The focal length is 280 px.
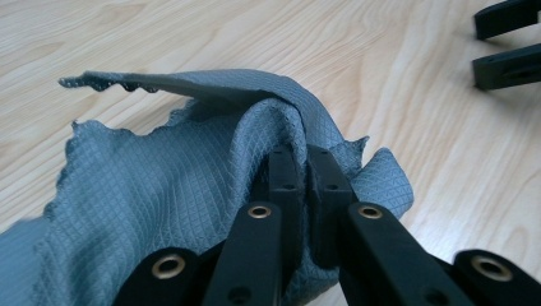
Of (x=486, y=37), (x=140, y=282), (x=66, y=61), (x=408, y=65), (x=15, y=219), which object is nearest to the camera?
(x=140, y=282)

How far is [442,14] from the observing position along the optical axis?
0.847ft

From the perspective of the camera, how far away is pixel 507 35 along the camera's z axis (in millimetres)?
248

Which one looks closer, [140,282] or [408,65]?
[140,282]

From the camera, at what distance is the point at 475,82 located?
0.204 meters

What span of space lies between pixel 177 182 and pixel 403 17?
248 mm

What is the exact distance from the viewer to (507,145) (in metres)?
0.175

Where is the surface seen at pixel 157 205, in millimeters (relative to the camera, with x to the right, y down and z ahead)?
(-45, 21, 109)

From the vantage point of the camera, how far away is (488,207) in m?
0.150

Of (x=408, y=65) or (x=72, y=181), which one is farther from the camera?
(x=408, y=65)

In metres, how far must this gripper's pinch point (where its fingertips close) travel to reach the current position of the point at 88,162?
0.089

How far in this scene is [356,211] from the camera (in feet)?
0.227

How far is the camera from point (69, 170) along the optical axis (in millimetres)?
118

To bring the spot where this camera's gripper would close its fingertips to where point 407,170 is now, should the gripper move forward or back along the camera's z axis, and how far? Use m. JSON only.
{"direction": "forward", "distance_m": 0.044}

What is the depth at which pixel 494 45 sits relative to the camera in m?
0.238

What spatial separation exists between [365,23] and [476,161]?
0.466 ft

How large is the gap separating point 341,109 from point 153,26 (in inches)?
5.95

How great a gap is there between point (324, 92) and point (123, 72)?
13.1 cm

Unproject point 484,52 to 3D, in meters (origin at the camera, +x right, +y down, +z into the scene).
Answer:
(0.179, -0.084, 0.230)

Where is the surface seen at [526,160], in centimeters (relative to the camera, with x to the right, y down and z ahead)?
(15.9, 0.4, 17.1)

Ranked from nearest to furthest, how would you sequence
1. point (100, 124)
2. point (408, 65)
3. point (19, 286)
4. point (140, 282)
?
point (140, 282), point (19, 286), point (100, 124), point (408, 65)

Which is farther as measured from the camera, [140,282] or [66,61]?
[66,61]

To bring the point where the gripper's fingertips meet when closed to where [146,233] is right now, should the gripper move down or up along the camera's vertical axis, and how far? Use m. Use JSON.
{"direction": "down", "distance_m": 0.023}

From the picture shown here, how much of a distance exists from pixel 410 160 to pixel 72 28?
24.3 centimetres

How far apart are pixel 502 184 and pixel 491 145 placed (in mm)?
28

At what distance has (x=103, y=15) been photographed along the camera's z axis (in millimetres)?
207

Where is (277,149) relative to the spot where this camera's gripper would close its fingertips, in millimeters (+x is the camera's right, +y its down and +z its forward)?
(-7, -9, -11)
